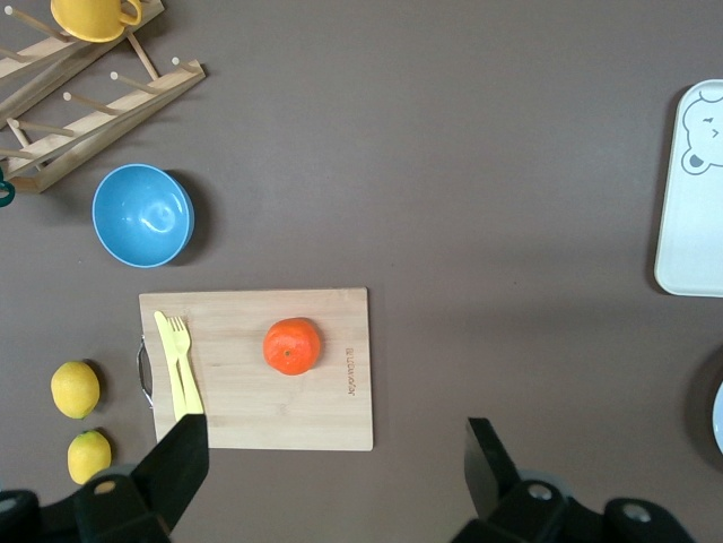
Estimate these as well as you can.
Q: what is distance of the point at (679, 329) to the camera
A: 58.4 centimeters.
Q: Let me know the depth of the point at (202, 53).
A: 58.0 centimeters.
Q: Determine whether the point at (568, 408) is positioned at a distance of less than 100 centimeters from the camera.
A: Yes.
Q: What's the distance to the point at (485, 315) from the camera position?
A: 60.3 centimeters.
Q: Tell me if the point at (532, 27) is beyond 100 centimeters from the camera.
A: No.
